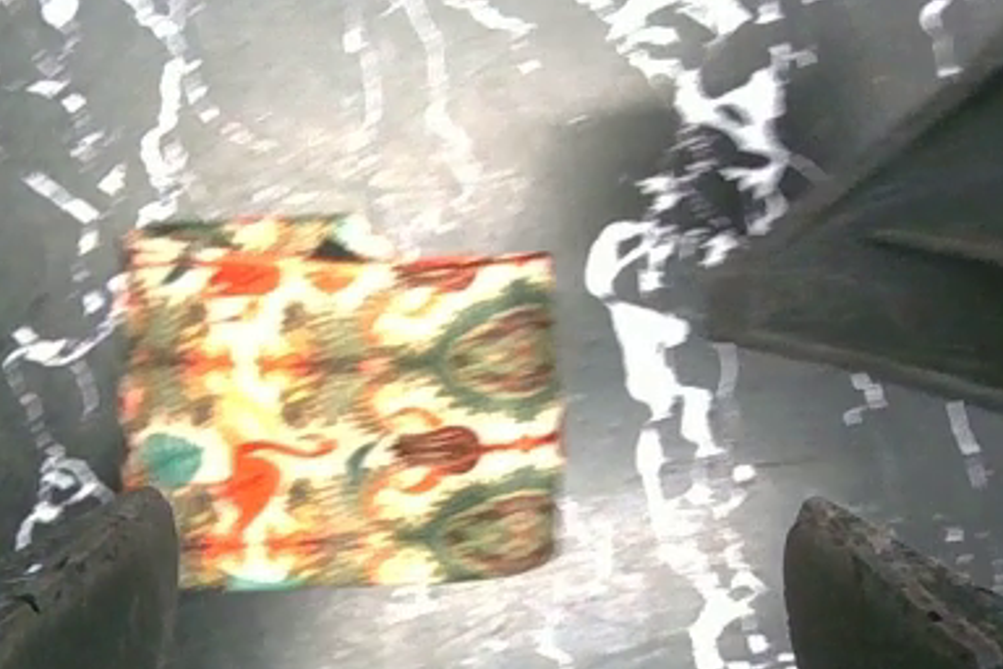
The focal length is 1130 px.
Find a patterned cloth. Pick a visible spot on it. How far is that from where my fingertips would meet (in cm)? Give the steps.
Where the fingertips would meet: at (476, 521), depth ~ 14.9 cm
Patterned cloth: at (340, 382), depth ~ 22.3 cm
Forward = object depth - fingertip depth = 22.3 - 14.9 = 7.4 cm
Right of the fingertips ~ -2.8 cm
Down from the fingertips ~ -1.9 cm
Straight-line distance = sqrt(forward**2 + right**2 + down**2) = sqrt(7.4**2 + (-2.8)**2 + (-1.9)**2) = 8.1 cm
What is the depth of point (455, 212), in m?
0.286
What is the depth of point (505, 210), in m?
0.288
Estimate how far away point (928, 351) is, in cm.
18.8
